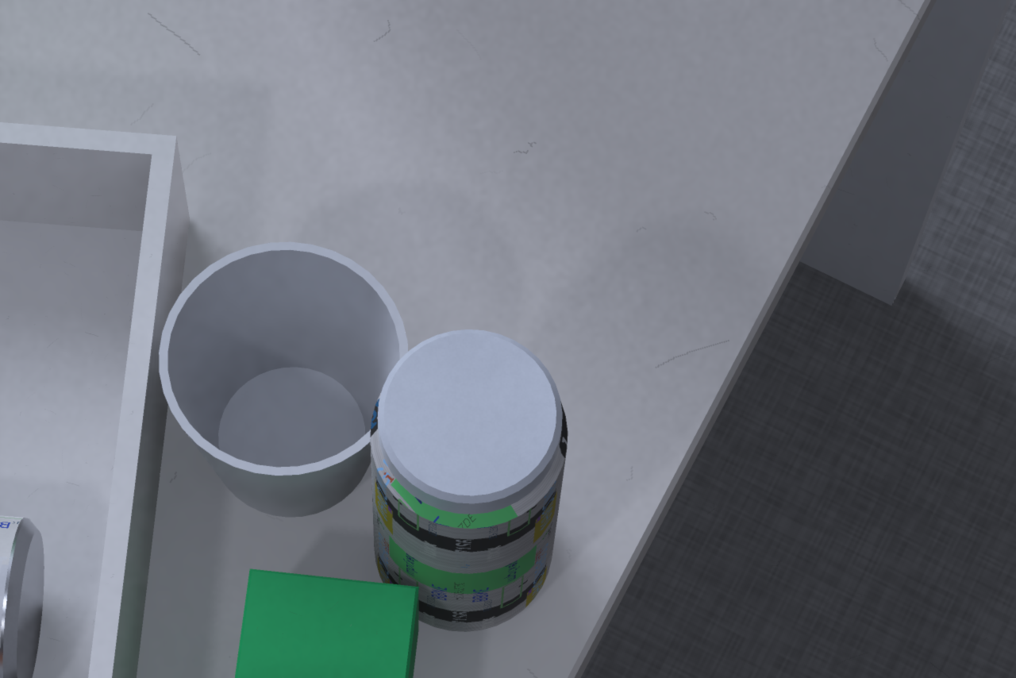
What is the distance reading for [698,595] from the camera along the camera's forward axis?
1905 mm

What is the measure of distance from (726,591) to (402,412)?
88.7 cm

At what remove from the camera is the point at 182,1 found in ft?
4.126

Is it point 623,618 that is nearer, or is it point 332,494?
point 332,494

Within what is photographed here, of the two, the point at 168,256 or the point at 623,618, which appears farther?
the point at 623,618

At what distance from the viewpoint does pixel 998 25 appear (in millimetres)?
1635

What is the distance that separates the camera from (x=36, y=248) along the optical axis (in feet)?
3.990

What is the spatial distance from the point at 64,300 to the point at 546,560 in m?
0.210

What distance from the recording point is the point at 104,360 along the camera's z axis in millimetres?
1201

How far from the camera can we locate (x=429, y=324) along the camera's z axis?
1.213 meters

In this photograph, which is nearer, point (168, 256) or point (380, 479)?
point (380, 479)

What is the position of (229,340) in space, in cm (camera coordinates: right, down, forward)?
(-9.9, 0.1, 116.7)

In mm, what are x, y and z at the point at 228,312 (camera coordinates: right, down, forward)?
(-98, -9, 1152)

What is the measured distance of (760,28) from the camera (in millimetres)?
1260

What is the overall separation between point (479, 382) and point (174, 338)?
0.130 m

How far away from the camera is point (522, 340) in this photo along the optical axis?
1.212 m

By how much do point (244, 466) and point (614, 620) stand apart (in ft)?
2.693
